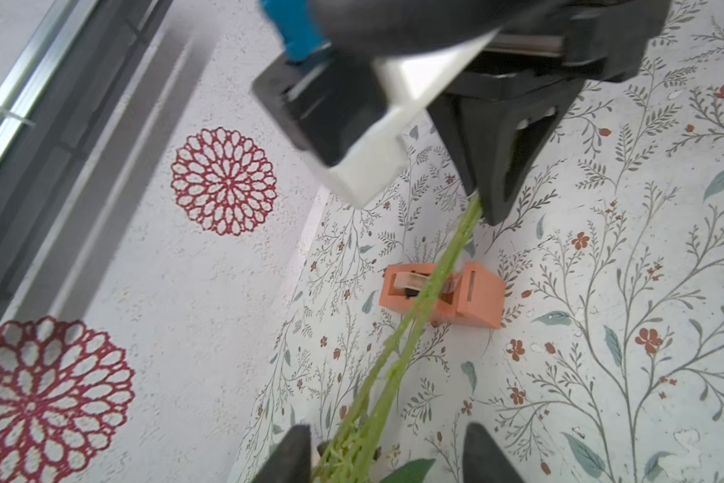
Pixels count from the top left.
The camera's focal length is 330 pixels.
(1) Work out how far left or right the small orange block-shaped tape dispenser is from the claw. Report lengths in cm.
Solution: 6.8 cm to the right
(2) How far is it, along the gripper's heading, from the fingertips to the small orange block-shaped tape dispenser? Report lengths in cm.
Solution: 18.0 cm
